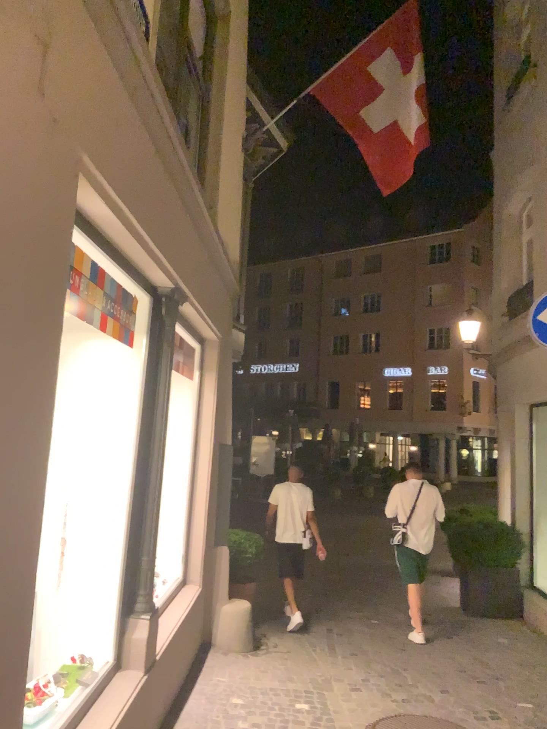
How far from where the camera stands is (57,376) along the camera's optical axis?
3.65 metres

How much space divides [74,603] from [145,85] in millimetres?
2796

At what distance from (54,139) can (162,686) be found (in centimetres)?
349

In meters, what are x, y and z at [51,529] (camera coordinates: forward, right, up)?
(3.53, -1.28, -1.00)

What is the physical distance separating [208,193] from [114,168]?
1.99 m

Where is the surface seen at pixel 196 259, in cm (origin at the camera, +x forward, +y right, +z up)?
(420, -52, 67)

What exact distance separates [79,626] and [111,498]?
0.73 meters

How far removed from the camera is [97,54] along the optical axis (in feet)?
6.82

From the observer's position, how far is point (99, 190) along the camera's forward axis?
90.1 inches

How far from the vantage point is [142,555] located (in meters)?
3.66

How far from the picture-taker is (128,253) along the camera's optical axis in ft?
9.79

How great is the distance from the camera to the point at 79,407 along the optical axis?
3645mm

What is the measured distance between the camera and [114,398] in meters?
3.63

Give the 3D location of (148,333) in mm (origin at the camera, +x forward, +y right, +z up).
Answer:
(3783, -771, 145)

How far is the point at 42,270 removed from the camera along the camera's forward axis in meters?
1.77

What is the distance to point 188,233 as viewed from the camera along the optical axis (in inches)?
150
